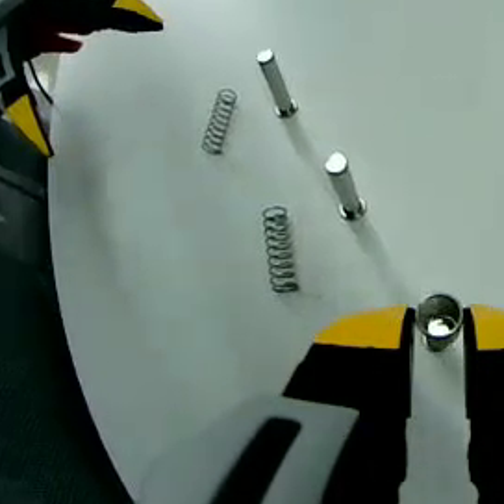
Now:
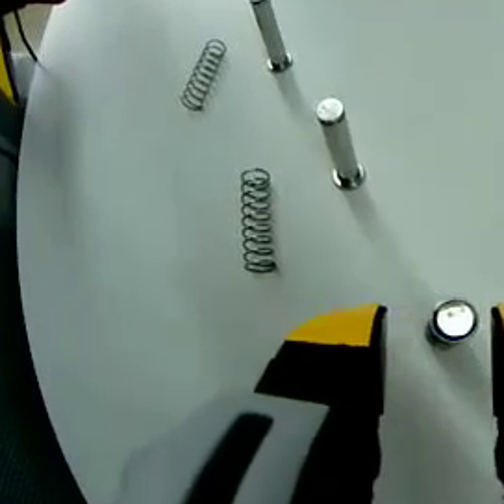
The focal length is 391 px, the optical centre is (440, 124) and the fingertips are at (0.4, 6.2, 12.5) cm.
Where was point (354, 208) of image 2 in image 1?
[360, 236]
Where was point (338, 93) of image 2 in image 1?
[340, 144]
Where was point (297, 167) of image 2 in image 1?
[309, 202]
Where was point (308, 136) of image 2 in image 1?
[316, 173]
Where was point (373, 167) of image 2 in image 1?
[373, 200]
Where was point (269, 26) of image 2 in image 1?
[276, 83]
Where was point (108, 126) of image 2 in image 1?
[133, 168]
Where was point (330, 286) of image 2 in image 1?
[345, 302]
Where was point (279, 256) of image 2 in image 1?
[300, 278]
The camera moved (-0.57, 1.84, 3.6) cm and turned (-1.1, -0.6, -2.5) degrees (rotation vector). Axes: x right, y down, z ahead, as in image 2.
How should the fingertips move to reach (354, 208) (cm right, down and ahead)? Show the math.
Same point in image 1: (360, 236)
Lens distortion: too large to triangulate
Estimated depth ≈ 18.8 cm
Right of the camera ≈ -4.3 cm
Down from the camera ≈ 4.2 cm
Offset = (right, down, depth) − fingertips = (-4.3, 4.2, 18.8) − (0.4, 6.2, 12.5) = (-4.7, -2.0, 6.3) cm
If I closed now, would that point be between the fingertips? no
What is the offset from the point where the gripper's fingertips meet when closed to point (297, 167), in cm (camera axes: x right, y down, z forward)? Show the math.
Same point in image 1: (309, 202)
Lens distortion: too large to triangulate
Estimated depth ≈ 19.9 cm
Right of the camera ≈ -7.7 cm
Down from the camera ≈ 2.3 cm
Offset = (right, down, depth) − fingertips = (-7.7, 2.3, 19.9) − (0.4, 6.2, 12.5) = (-8.1, -3.9, 7.4) cm
If I closed now, would that point be between the fingertips? no
